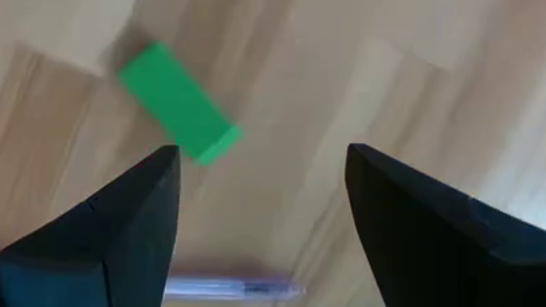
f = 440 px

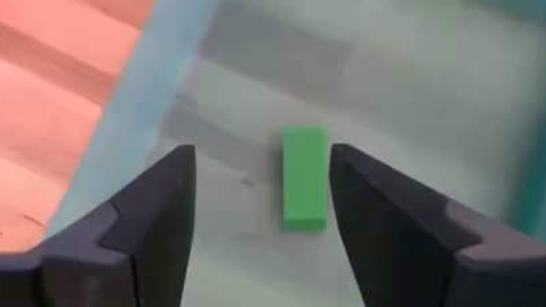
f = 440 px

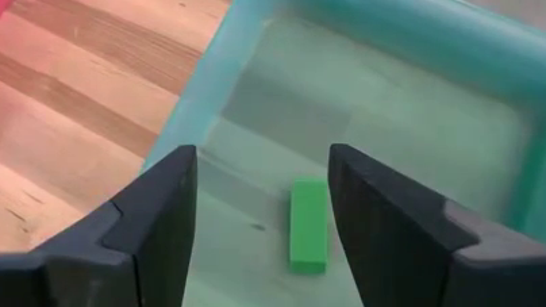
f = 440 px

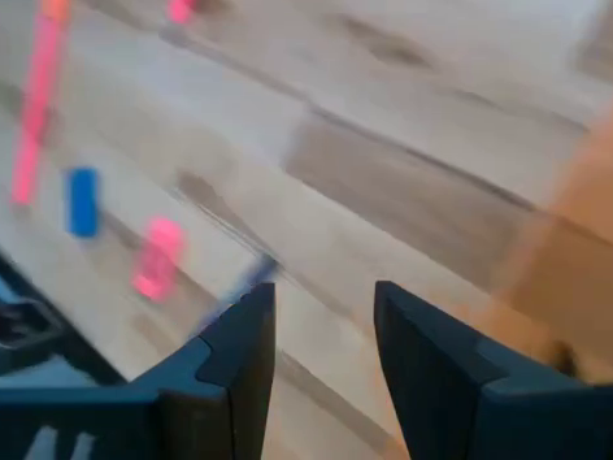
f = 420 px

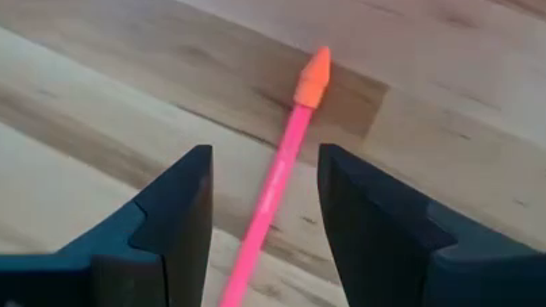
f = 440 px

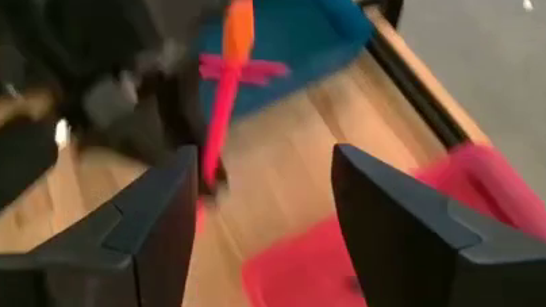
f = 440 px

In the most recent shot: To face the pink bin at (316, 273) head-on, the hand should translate 7.2 centimeters to the right and 25.5 centimeters down.
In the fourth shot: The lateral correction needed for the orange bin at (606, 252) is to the right.
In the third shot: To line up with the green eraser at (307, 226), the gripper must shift right.
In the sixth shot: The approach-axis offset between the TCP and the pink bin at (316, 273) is 23.2 centimeters.
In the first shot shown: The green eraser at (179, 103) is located 6.4 centimeters from the end effector's fingertips.
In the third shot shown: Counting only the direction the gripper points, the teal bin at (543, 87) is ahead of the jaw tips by 13.4 centimeters.
